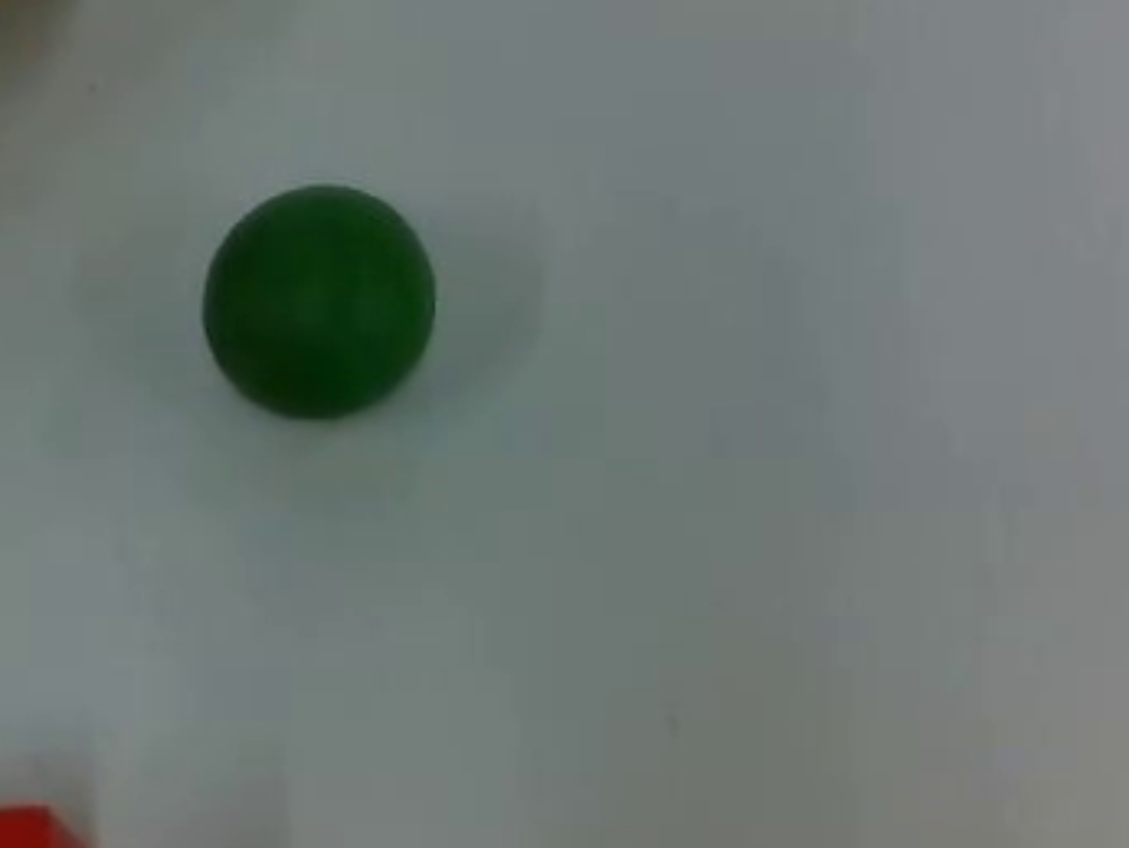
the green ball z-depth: 35.9cm
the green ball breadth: 4.2cm
